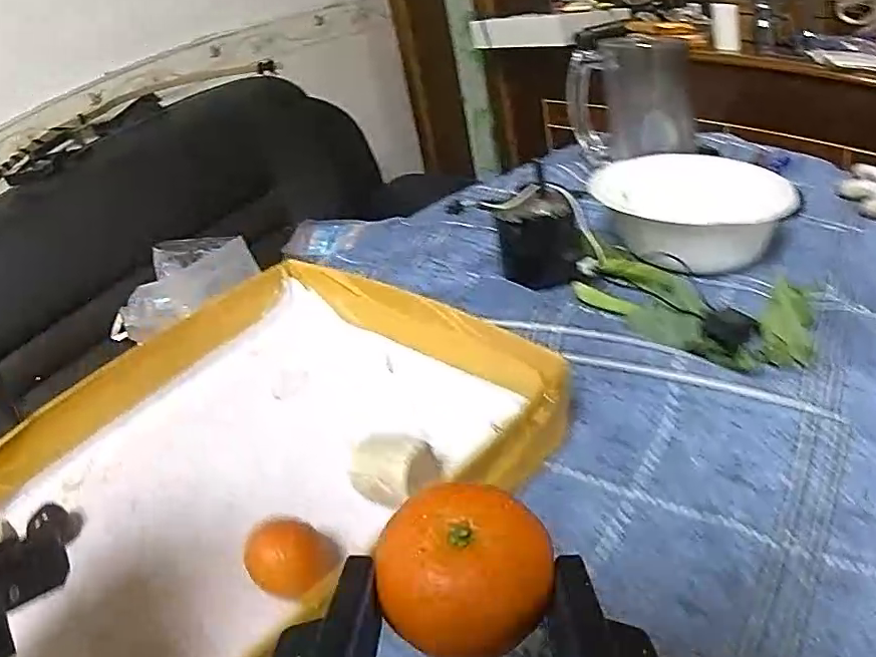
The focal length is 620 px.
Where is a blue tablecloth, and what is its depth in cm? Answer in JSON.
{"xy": [868, 380], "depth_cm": 28.0}
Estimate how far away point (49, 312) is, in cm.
83.8
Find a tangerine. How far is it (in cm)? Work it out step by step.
Pixel: (464, 570)
Edges: (399, 635), (526, 508)
Apparent span = sqrt((526 - 399)^2 + (635 - 508)^2) = 180 px
True span: about 3.2 cm
Distance from the camera = focal length * true span / apparent span = 620 * 3.2 / 180 = 11.0 cm
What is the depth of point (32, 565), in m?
0.179
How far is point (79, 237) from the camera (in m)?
0.862
